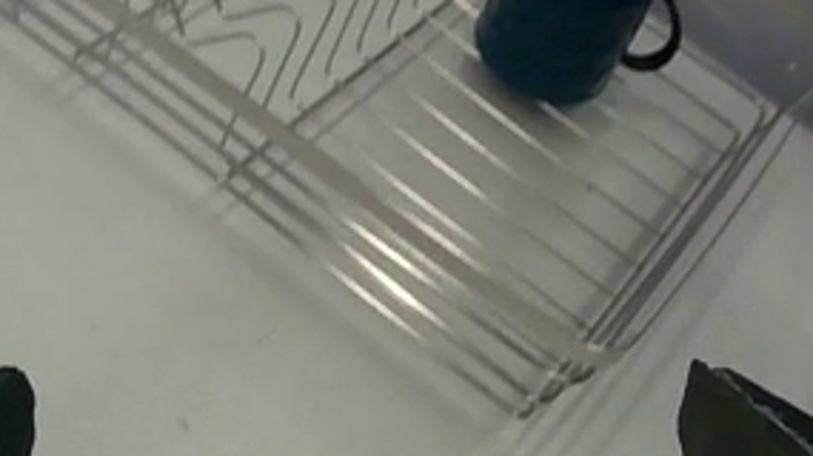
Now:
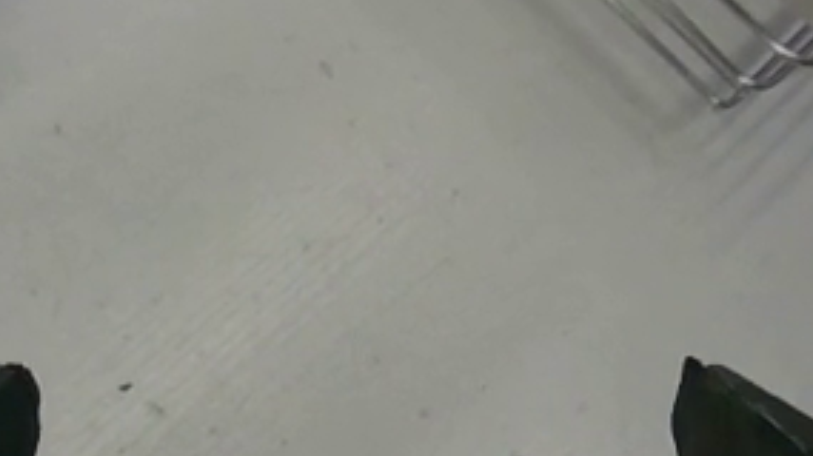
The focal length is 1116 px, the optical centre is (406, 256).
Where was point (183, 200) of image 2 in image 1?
out of view
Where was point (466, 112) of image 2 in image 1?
[304, 449]
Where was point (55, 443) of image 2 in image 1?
out of view
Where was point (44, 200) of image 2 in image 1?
out of view
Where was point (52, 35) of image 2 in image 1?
out of view
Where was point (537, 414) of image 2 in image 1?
out of view
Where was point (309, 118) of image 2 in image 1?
out of view
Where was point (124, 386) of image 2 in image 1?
out of view
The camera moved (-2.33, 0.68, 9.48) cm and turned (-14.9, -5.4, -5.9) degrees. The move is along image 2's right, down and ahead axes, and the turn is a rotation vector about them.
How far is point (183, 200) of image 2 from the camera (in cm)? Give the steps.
In image 1: out of view, so can't triangulate
Depth: about 39.5 cm
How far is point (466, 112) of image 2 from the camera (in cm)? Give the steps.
In image 1: (304, 449)
Lens distortion: small
Corrected for the turn = (304, 449) rotated by (14.9, 5.4, 5.9) degrees = (406, 151)
Shift in x = 406 - 466 = -60 px
Pixels from centre = 406 - 406 = 0 px
Depth = (focal length * move right - pixels from centre * move ahead) / shift = (1116 * (-2.33) - 0 * 9.48) / (-60) = (-2600.28 - 0) / (-60) = -2600.28 / (-60) = 43.3 cm
